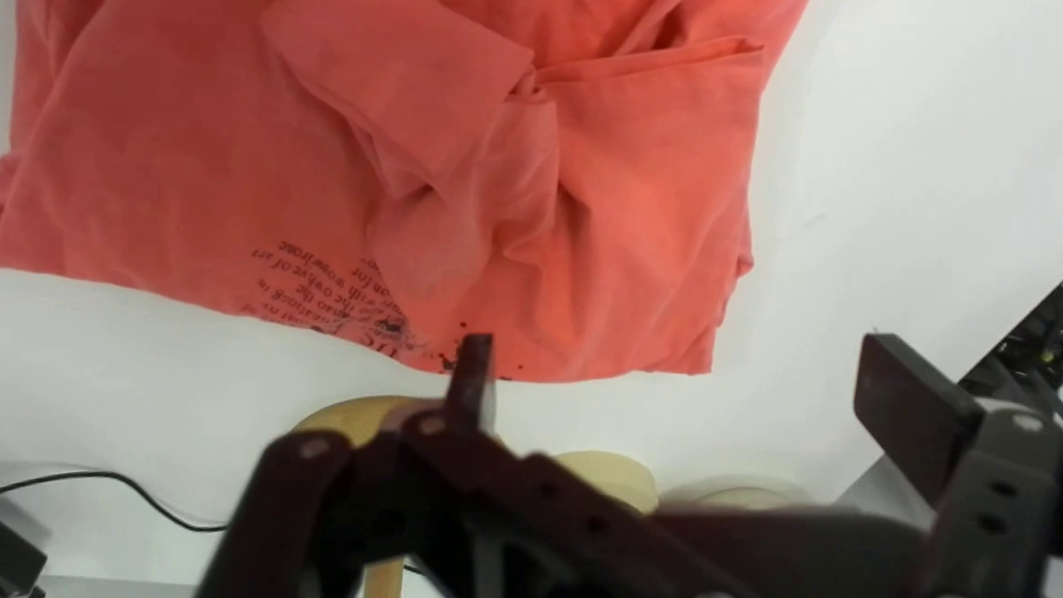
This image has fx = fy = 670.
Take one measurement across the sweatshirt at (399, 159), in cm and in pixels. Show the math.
Real span: about 33.2 cm
Opposite edges: (0, 159), (751, 159)
Span in the image = 751 - 0 = 751 px
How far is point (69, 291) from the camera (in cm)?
36.9
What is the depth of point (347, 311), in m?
0.372
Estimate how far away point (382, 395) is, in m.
0.440
